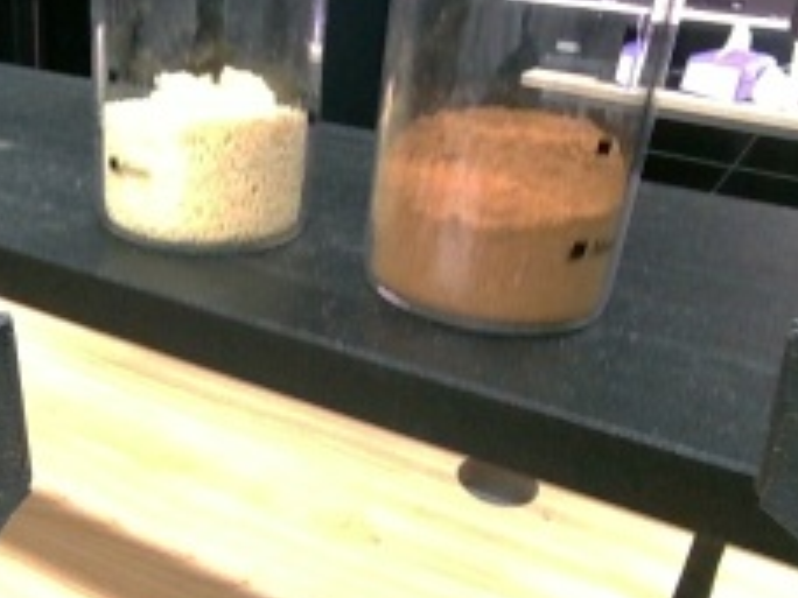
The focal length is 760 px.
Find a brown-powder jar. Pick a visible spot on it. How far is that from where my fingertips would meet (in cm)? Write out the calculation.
Where the fingertips would meet: pixel (380, 331), depth: about 11.2 cm
Brown-powder jar: pixel (498, 187), depth: about 15.0 cm
Ahead = object depth - fingertip depth = 15.0 - 11.2 = 3.8 cm
Right of the fingertips: about 2.6 cm
Down from the fingertips: about -2.6 cm
Distance = sqrt(ahead^2 + right^2 + down^2) = sqrt(3.8^2 + 2.6^2 + (-2.6)^2) = 5.3 cm
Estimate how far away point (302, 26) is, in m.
0.180
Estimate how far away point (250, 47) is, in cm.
17.3
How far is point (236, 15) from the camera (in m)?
0.169
